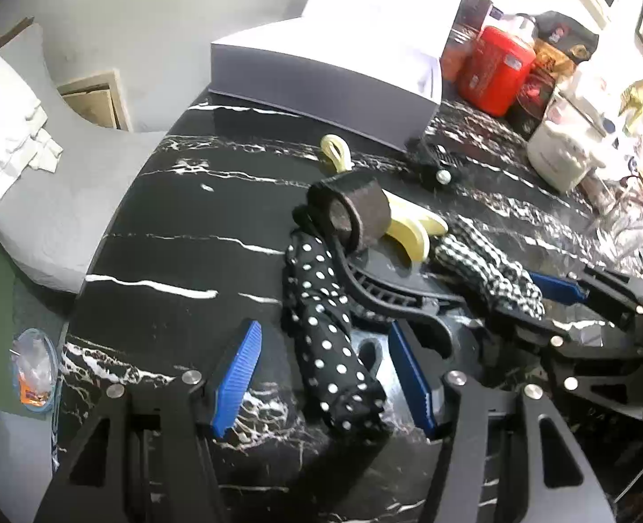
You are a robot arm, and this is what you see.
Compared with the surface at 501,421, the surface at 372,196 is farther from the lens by 7.8 cm.
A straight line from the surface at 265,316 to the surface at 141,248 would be 8.7 cm long.
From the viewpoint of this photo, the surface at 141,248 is 14.0 cm away.
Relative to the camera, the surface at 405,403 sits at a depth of 12.2 cm.
